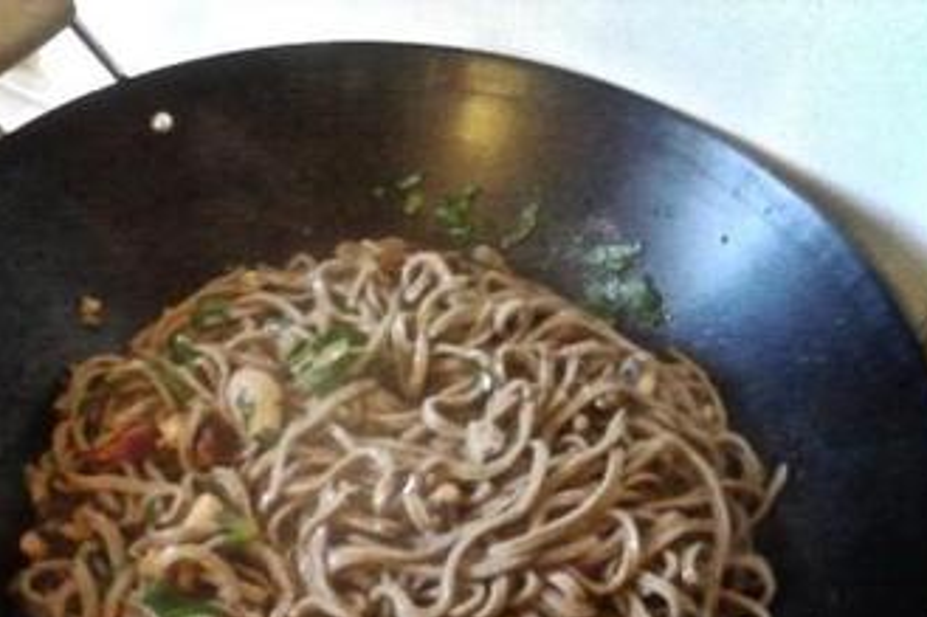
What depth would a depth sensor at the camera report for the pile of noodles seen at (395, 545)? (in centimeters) 55.5
